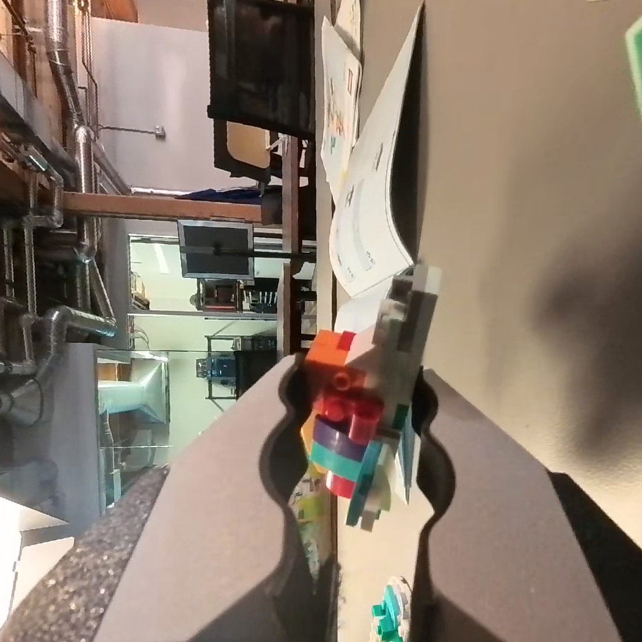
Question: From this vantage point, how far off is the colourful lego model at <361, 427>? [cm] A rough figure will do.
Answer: about 12 cm

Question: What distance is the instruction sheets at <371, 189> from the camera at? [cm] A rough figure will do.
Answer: about 30 cm

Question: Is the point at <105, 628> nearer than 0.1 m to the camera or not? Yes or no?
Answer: yes

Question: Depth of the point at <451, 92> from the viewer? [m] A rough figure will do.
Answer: about 0.23 m

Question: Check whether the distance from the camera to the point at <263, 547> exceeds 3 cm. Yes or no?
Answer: yes

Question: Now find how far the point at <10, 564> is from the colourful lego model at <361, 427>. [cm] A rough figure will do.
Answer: about 79 cm

